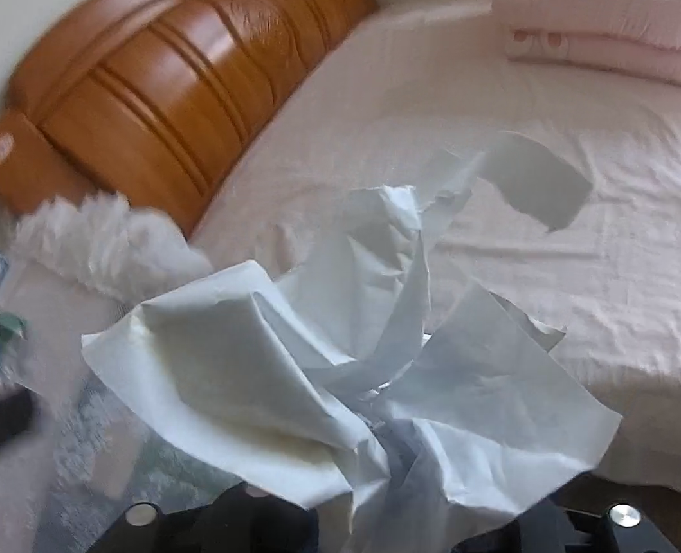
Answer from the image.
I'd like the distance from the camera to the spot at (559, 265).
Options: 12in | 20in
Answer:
20in
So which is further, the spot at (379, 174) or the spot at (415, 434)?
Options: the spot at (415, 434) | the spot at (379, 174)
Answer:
the spot at (379, 174)
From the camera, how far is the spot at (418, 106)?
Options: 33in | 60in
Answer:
33in
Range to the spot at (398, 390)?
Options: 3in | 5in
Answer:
3in
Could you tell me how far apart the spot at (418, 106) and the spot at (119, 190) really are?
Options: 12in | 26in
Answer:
26in
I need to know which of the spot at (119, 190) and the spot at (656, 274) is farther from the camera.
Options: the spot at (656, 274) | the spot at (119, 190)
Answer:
the spot at (119, 190)
